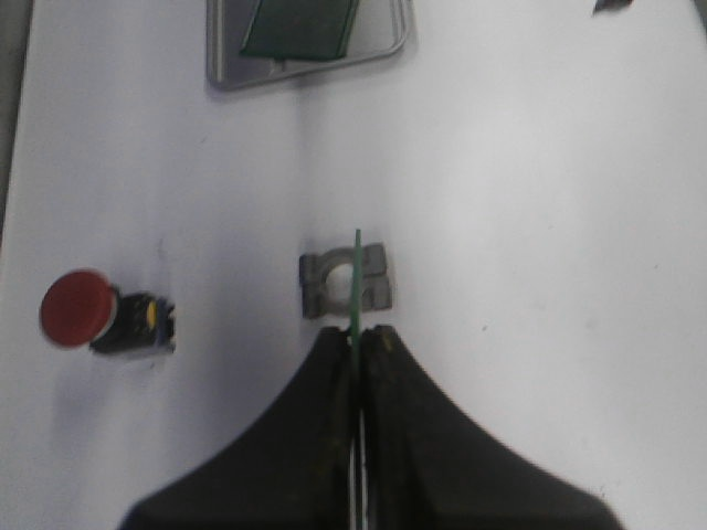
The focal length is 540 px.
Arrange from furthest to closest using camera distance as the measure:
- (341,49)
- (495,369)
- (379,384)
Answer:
(341,49), (495,369), (379,384)

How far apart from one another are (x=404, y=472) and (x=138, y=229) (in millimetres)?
340

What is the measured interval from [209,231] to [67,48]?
0.212 metres

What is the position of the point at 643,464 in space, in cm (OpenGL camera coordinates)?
(14.4, -11.1, -27.2)

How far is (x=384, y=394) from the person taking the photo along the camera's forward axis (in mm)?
89

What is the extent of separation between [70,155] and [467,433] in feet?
1.332

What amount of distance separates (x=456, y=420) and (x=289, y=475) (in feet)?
0.092

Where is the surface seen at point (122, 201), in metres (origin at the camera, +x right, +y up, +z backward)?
(-0.162, 0.027, -0.380)

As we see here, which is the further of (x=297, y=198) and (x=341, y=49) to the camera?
(x=341, y=49)

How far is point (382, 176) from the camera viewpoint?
0.350m

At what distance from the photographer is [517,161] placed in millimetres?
336

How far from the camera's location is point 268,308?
33.5cm

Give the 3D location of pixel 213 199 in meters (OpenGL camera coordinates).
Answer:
(-0.095, 0.028, -0.367)

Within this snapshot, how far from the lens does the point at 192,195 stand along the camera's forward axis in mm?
371

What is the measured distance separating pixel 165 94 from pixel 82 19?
4.54 inches

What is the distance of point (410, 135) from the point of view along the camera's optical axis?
0.356 m

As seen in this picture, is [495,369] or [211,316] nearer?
[495,369]

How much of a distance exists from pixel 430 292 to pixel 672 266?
0.132m

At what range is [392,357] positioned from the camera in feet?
0.339

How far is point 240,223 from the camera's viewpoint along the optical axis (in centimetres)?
35.8

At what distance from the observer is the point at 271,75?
1.258 ft

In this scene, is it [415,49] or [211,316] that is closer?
[211,316]

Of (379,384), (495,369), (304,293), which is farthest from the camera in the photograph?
(304,293)
